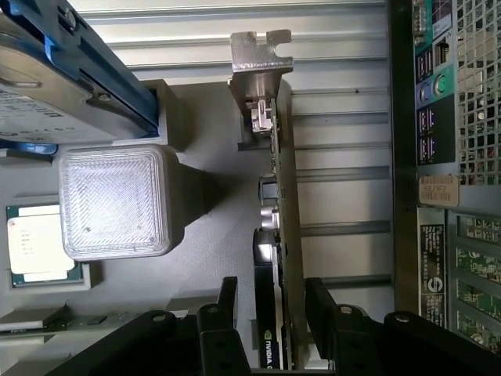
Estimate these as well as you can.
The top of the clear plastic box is 140 millimetres above the table.
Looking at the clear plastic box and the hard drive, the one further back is the hard drive.
